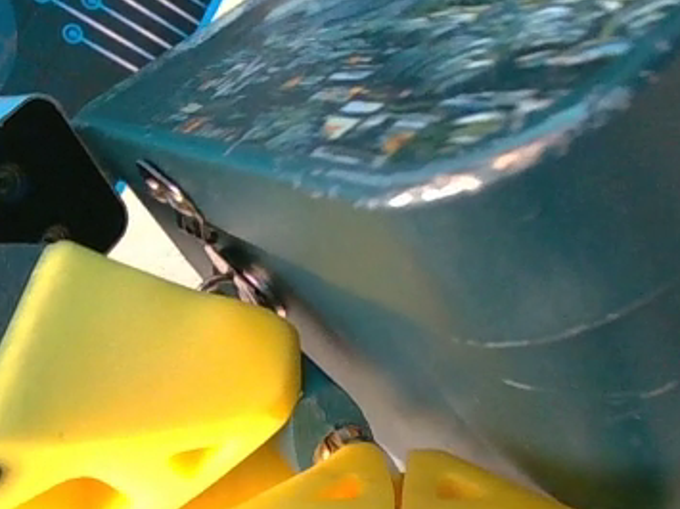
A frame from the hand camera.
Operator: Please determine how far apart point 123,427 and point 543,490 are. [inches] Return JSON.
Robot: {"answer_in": 2}
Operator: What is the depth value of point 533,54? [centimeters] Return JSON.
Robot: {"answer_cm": 6}
